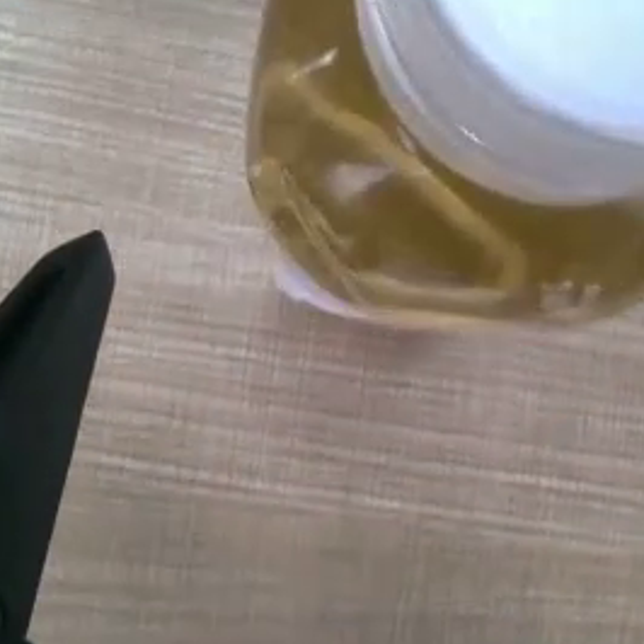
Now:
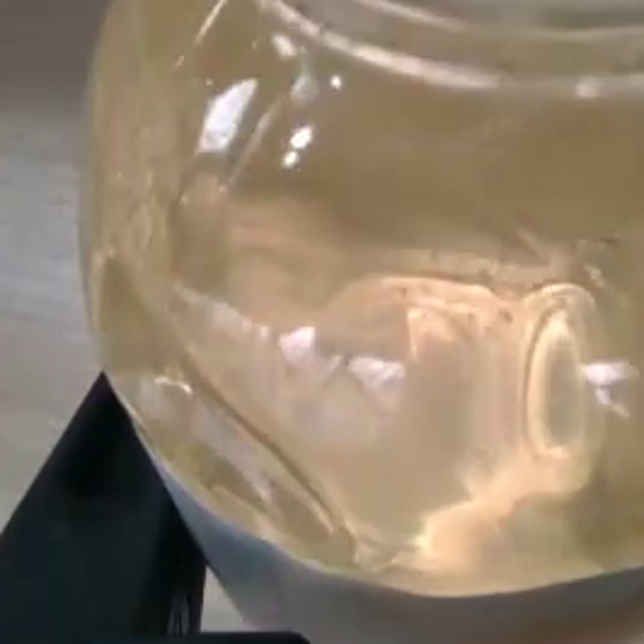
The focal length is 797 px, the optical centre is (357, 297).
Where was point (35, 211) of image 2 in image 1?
out of view
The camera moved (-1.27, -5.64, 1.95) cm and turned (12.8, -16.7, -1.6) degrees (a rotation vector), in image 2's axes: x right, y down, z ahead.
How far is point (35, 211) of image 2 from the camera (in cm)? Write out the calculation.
Match in image 1: out of view, so can't triangulate
Estimated depth ≈ 28.7 cm
